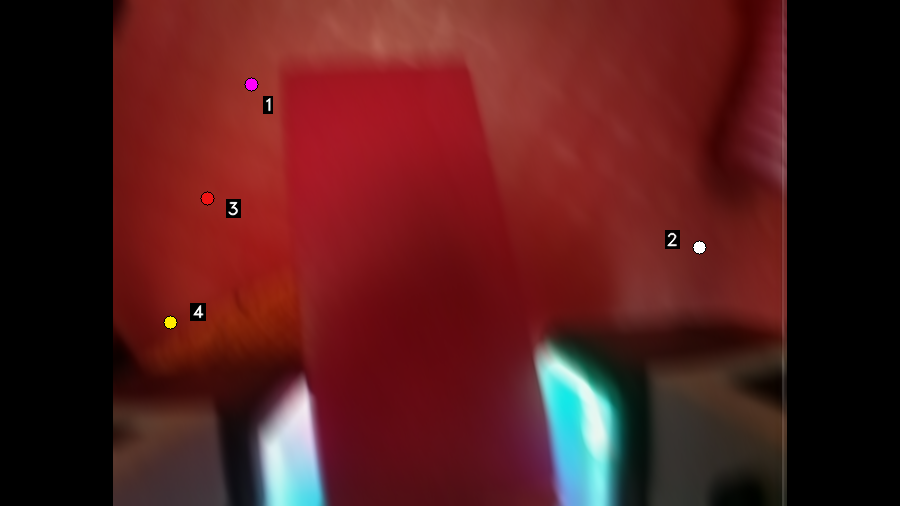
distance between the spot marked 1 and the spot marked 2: 4.0 in
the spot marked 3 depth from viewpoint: 2.7 in
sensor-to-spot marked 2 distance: 3.0 in
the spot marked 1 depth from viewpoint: 2.5 in
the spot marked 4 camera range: 2.9 in
